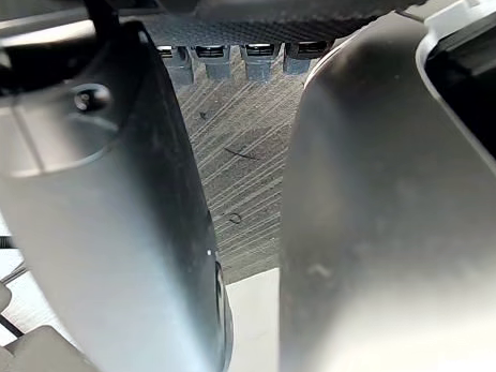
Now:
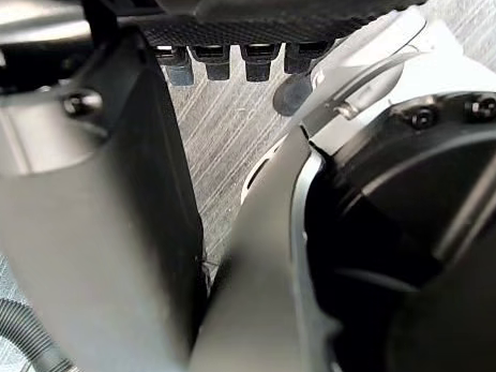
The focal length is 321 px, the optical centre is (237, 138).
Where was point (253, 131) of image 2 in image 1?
hidden
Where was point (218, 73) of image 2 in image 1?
on the gripper
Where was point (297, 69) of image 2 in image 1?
on the gripper
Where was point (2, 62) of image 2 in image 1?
on the gripper
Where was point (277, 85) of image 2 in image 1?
out of view
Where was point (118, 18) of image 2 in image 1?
on the gripper
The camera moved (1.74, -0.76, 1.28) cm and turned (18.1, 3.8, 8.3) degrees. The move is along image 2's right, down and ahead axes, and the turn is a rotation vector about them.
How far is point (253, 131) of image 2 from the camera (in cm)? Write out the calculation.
In image 1: hidden, so can't triangulate
Estimated depth: about 70.7 cm
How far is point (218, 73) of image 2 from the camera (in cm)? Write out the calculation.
In image 1: it moves with the camera, so can't triangulate
Estimated depth: about 14.4 cm
